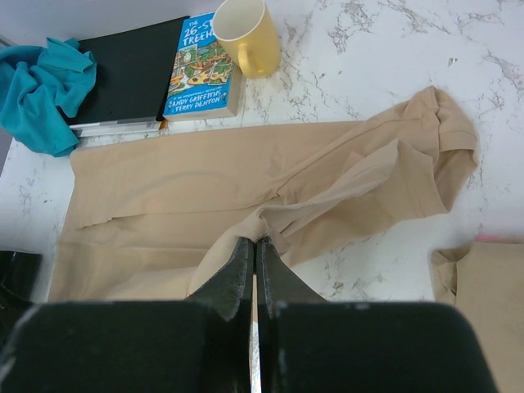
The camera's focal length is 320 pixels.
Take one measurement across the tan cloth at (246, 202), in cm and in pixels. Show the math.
Physical span ≈ 65.8 cm
Endpoints: (60, 236), (475, 162)
Span in the image = √((475 - 60)² + (236 - 162)²) = 422 px
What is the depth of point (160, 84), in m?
0.560
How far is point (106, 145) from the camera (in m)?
0.592
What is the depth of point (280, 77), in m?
0.505
